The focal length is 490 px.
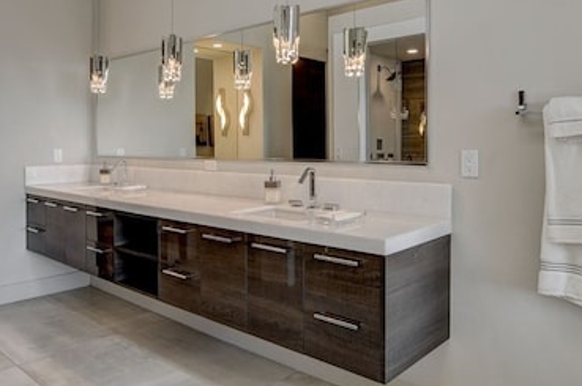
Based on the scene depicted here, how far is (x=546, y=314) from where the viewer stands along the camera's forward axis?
203cm

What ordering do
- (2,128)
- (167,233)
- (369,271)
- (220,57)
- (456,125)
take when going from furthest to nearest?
(2,128) > (220,57) > (167,233) > (456,125) > (369,271)

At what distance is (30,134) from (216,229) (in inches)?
98.4

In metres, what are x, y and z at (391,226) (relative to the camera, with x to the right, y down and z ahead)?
(0.42, 0.13, 2.09)

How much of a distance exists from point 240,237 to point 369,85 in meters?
1.02

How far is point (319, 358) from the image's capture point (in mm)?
2061

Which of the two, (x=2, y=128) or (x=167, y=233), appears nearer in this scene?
(x=167, y=233)

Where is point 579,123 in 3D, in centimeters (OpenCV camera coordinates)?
(103, -25, 177)

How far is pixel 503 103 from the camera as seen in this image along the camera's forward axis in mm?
2066

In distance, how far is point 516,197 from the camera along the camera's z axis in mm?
2069

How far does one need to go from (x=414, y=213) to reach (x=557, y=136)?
2.37 feet

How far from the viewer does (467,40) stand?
214cm

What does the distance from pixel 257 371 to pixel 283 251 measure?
1093 millimetres

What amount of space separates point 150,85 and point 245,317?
7.42 ft

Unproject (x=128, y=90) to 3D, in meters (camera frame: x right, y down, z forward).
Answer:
(-1.37, -0.86, 4.00)

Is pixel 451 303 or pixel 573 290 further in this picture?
pixel 451 303

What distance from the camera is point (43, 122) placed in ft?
13.3

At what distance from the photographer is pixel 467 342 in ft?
7.39

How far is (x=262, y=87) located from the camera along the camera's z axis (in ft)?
9.79

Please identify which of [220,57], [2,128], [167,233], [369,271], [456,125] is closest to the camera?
[369,271]

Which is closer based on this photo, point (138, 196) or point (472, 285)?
point (472, 285)

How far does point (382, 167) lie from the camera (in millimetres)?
2490

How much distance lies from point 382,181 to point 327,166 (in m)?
0.37
